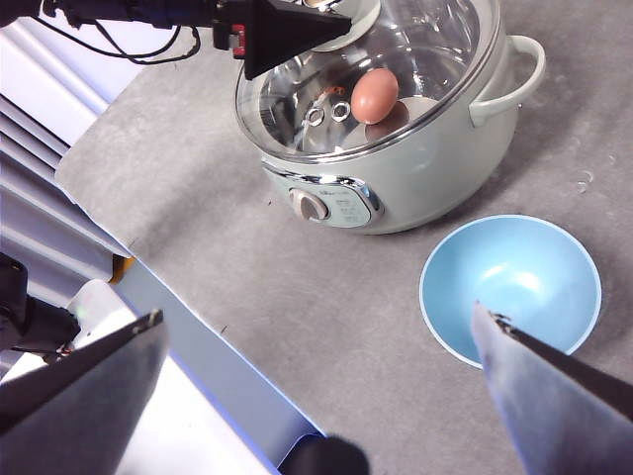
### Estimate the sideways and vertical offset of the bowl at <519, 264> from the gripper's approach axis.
Aligning the claw with the bowl at <519, 264> in the gripper frame takes 15.8 cm right and 8.0 cm down.

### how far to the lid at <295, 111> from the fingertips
The separation between the fingertips and the lid at <295, 111> measures 37.6 cm.

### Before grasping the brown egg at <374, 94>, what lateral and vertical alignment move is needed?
In the plane at right angles to the fingers, the tool must move to align with the brown egg at <374, 94> by 4.8 cm right and 4.5 cm up.

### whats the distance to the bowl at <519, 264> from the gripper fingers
The bowl at <519, 264> lies roughly 27.6 cm from the fingertips.

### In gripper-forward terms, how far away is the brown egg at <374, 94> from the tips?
To be level with the brown egg at <374, 94>, the gripper must still advance 32.7 cm.

